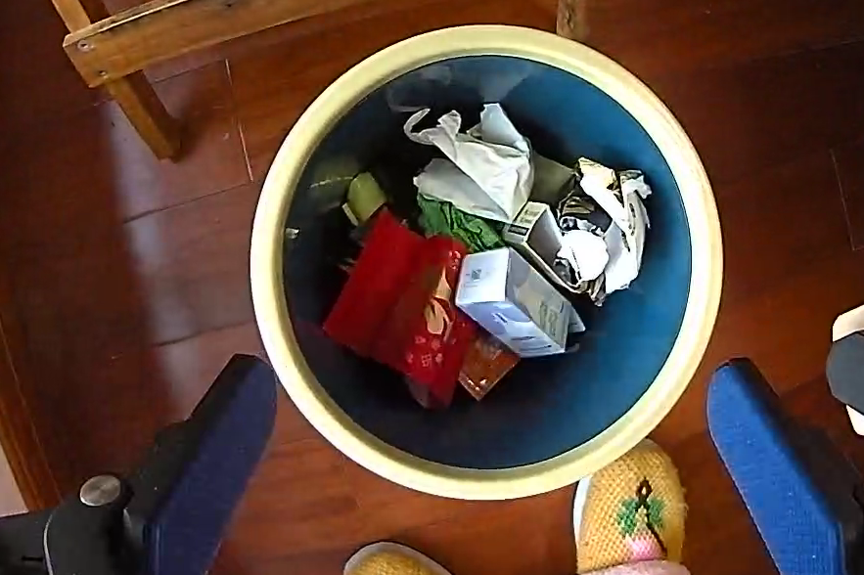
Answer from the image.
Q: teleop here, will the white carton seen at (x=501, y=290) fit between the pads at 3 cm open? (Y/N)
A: N
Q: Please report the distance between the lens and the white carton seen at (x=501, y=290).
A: 34.1 cm
